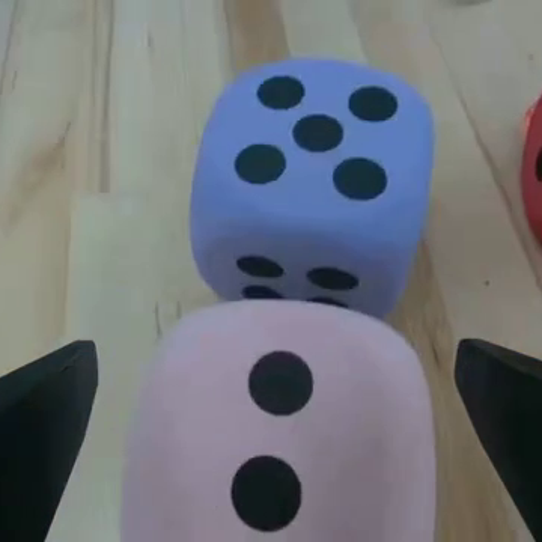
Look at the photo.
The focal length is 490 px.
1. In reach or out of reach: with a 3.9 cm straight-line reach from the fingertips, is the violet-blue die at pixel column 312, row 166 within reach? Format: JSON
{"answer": false}
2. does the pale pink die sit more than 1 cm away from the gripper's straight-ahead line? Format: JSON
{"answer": true}
